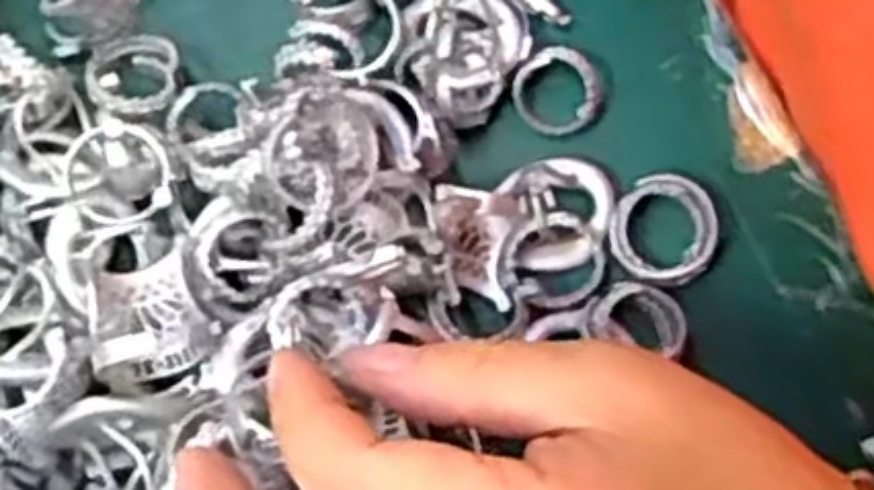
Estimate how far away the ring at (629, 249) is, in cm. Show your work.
Edge pixels: (665, 172), (665, 285)
True size ~ 2.9 cm
Size in pixels = 285 - 172 = 113 px
Focal length ~ 1340 px
Depth = focal length * true size / size in pixels = 1340 * 2.9 / 113 = 34.4 cm
